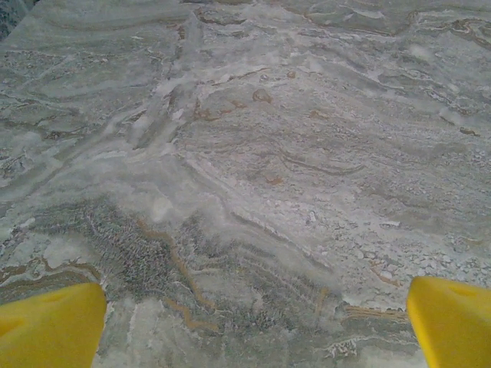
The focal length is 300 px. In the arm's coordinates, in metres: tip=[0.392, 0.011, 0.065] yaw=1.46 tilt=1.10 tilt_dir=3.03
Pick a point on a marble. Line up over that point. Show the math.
Marble: pixel (255, 168)
Spot straight below the gripper: (254, 330)
Gap right in the image ≈ 0.001 m
Gap up in the image ≈ 0.090 m
Image right, in the arm's axes = (cos(yaw), sin(yaw)) = (cos(1.46), sin(1.46)) = (0.111, 0.994)
Image up, in the arm's axes = (-sin(yaw), cos(yaw)) = (-0.994, 0.111)
Move = gap right * image right + gap up * image up = 0.001 * (0.111, 0.994) + 0.090 * (-0.994, 0.111) = (-0.089, 0.011) m
New position = tip + move = (0.392, 0.011) + (-0.089, 0.011) = (0.303, 0.022) m
Length of the move = sqrt((-0.089)^2 + 0.011^2) = 0.090 m
Lined up to begin with (within 0.02 m)? 0.090 >= 0.02, so no
